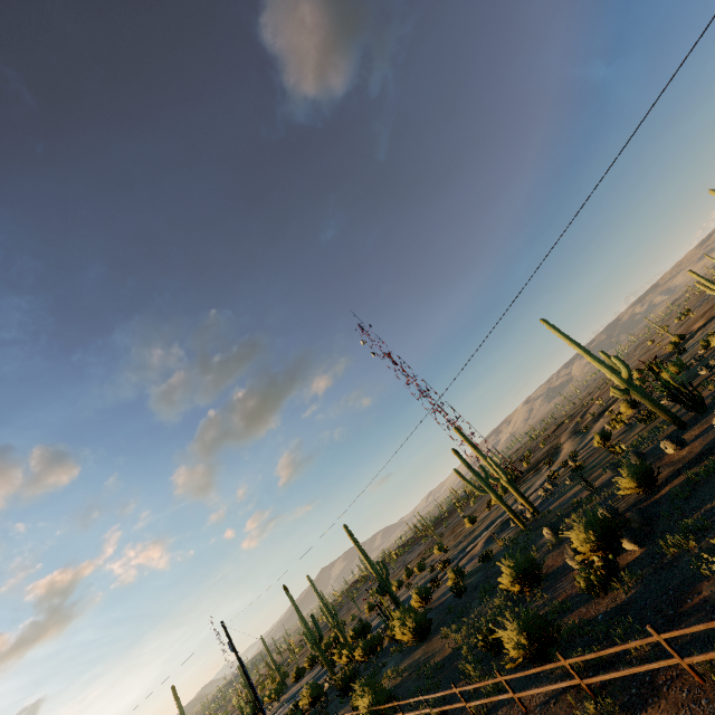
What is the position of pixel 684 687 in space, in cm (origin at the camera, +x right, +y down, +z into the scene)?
(612, 619, 670)

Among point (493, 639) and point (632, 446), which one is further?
point (632, 446)

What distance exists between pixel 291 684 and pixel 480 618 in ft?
223

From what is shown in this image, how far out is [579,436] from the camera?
220 feet

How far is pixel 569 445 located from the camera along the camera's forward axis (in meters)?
66.4

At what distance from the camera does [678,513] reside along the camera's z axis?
42.2ft

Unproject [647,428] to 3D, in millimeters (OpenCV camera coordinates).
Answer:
(23568, 5767, 29062)

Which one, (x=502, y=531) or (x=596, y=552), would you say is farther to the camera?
(x=502, y=531)

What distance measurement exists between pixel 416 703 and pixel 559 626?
902 centimetres

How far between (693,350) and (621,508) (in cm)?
5281

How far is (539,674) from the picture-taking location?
1076 cm

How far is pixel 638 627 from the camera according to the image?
8.90 metres

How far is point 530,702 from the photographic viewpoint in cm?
986

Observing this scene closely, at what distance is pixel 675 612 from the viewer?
873 cm

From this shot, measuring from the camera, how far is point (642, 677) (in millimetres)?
7637

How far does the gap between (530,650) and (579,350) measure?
1951 centimetres

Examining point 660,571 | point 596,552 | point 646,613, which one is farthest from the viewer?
point 596,552

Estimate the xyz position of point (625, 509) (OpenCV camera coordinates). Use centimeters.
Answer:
(1309, 746, 1748)

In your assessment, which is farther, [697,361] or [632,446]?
[697,361]

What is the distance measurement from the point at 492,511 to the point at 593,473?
41.4m

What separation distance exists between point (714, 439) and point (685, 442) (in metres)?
2.13

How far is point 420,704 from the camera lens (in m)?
14.9

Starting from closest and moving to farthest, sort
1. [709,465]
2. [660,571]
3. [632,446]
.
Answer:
[660,571], [709,465], [632,446]
